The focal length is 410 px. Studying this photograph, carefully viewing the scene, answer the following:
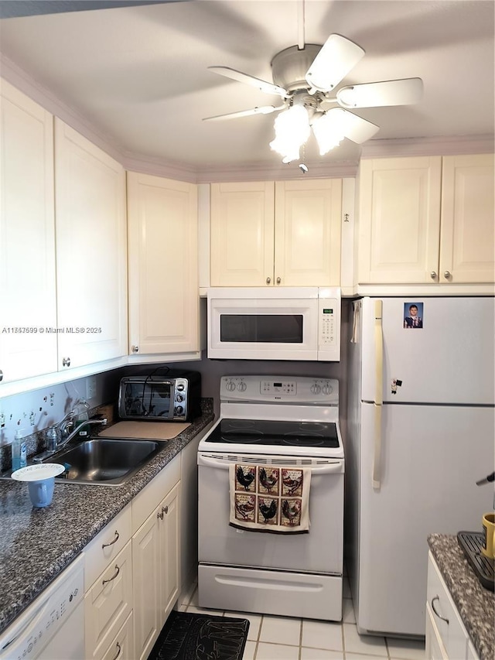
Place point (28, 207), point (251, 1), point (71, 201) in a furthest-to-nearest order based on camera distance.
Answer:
point (71, 201)
point (28, 207)
point (251, 1)

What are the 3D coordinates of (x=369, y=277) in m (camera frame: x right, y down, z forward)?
(0.61, -0.26, 2.08)

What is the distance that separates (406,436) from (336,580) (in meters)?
0.83

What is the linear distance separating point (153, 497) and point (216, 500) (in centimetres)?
49

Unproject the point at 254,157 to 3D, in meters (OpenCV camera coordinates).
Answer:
(0.04, -0.96, 2.29)

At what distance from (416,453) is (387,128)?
1.55 m

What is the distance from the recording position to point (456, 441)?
1963 mm

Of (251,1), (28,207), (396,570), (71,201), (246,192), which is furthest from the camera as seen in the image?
(246,192)

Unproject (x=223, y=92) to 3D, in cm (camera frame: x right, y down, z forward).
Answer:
(-9, -92, 159)

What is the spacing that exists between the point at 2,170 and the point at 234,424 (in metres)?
1.79

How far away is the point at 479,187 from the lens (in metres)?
2.01

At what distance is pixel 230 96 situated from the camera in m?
1.63

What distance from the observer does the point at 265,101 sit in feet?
5.45

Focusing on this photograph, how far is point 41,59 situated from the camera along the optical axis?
1.40 m

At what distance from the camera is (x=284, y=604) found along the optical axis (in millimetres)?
2139

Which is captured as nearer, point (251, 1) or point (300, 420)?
point (251, 1)

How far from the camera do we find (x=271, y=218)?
240 centimetres

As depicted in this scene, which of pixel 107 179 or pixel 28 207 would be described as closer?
pixel 28 207

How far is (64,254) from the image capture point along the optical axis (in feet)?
5.30

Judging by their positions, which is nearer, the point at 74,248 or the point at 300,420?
the point at 74,248

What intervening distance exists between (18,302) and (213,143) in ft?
4.18

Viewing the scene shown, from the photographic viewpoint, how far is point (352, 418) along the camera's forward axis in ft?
7.75

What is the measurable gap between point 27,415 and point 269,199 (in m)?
1.69
